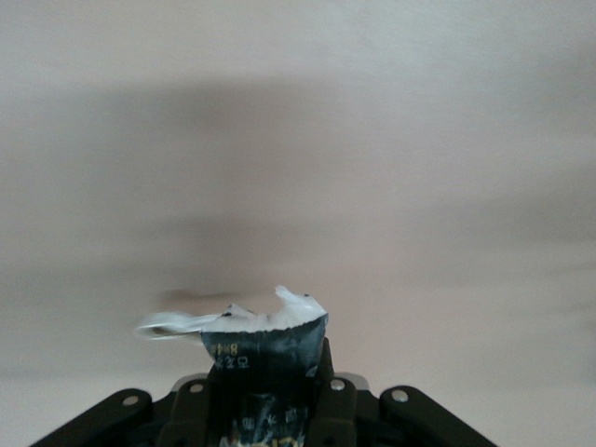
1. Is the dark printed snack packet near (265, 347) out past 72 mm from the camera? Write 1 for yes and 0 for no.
1
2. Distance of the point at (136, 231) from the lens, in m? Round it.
~0.29 m.
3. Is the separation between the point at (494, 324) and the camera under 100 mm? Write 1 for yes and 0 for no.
0
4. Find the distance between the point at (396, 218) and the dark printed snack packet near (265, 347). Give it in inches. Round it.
~8 in.
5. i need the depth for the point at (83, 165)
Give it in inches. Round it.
~10 in.
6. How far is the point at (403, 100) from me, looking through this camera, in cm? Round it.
~25 cm.
